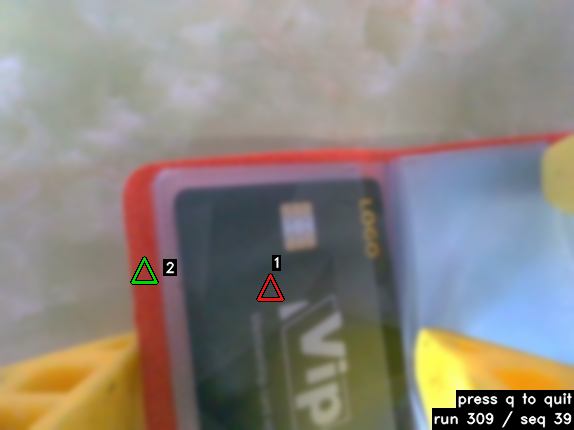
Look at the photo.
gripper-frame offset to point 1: Left 0.5 centimeters; up 2.0 centimeters; back 0.8 centimeters
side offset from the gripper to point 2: Left 3.1 centimeters
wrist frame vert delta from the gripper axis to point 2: Up 2.6 centimeters
